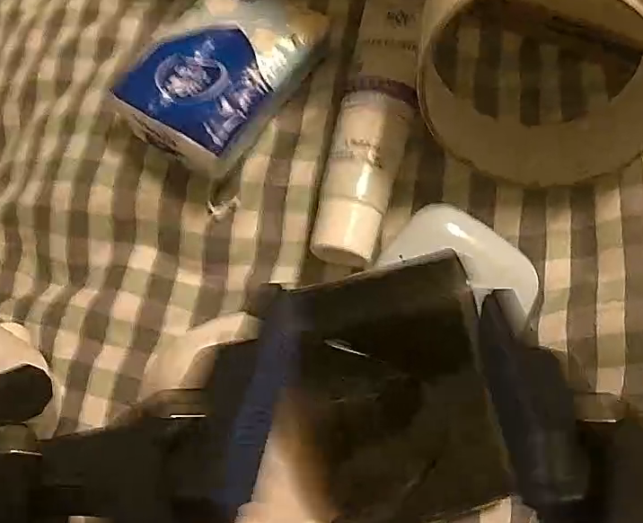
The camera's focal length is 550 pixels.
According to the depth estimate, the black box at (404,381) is 12.6 cm from the camera.
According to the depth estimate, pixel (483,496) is 13.3 cm from the camera.
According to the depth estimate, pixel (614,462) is 6.6 cm from the camera.
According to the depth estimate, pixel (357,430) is 12.9 cm from the camera.
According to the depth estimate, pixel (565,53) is 19.4 cm from the camera.
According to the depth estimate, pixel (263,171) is 19.8 cm from the camera.
